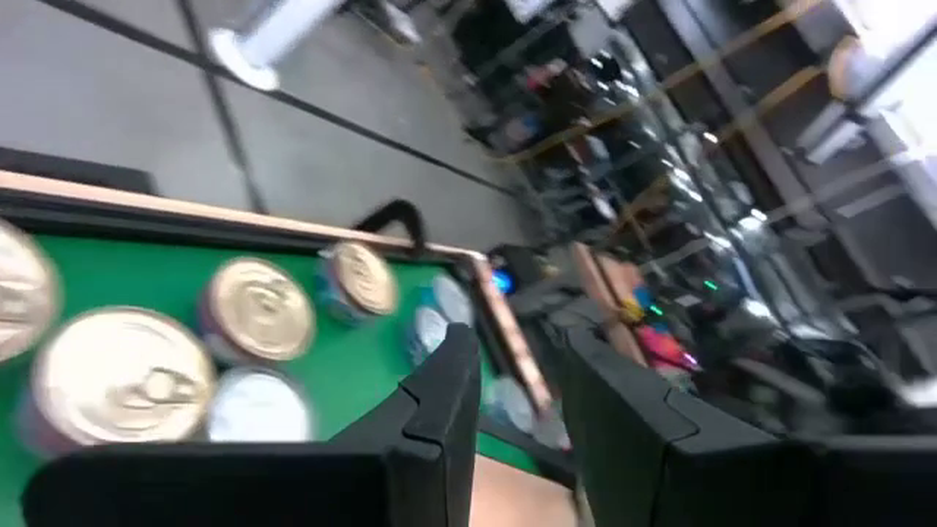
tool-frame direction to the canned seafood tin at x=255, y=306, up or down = down
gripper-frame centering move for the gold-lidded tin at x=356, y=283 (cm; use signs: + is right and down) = -13.2, 12.6
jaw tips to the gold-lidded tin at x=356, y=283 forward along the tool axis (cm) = 35.7
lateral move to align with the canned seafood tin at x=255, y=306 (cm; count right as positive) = -17.9
